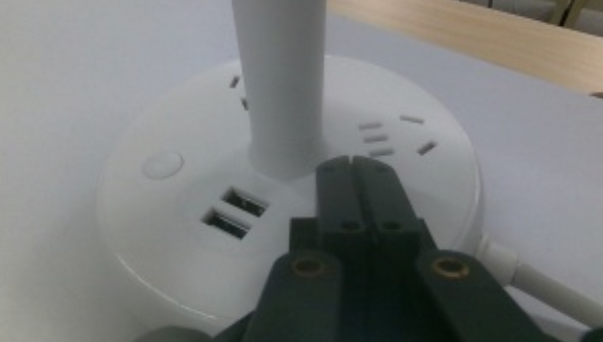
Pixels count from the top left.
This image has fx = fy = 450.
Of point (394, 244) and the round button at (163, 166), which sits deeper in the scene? the round button at (163, 166)
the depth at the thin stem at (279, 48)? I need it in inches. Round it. about 4 in
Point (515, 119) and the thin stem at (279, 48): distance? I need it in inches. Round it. about 5 in
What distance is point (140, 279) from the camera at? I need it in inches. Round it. about 4 in
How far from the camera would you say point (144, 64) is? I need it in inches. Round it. about 9 in
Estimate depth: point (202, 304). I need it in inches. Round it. about 4 in
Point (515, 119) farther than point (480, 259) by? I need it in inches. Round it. about 3 in
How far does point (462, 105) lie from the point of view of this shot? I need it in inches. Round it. about 8 in
